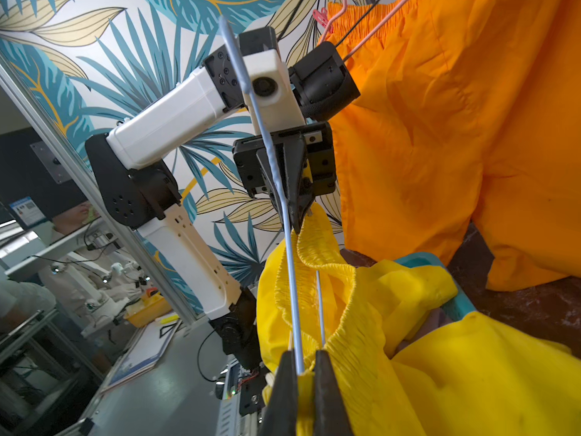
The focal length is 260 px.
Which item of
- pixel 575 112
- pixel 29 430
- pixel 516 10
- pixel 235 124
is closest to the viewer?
pixel 516 10

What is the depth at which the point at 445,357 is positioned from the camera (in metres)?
0.215

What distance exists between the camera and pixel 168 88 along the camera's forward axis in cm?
66.5

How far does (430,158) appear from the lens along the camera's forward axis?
0.443m

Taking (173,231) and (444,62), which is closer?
(444,62)

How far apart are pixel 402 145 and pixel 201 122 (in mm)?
343

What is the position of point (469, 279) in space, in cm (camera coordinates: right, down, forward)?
(31.0, 9.9, 43.4)

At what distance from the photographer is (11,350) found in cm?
167.6

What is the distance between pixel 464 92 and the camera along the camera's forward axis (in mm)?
320

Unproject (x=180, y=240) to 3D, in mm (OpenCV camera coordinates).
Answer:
(-175, 34, 424)

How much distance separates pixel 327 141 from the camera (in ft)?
0.844

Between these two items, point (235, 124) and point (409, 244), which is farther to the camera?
point (235, 124)

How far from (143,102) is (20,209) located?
440 mm

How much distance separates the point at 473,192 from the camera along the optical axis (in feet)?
1.272

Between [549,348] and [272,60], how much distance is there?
270 mm

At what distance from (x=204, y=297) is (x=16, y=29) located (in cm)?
71.6

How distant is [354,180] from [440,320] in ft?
1.026

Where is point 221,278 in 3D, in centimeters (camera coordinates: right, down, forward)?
(-12.0, 9.8, 46.1)

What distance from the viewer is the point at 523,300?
35.9 cm

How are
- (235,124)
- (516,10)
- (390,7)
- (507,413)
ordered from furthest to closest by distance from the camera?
(235,124), (390,7), (516,10), (507,413)

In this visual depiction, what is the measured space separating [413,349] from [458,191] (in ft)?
0.890

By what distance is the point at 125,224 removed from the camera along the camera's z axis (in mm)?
402
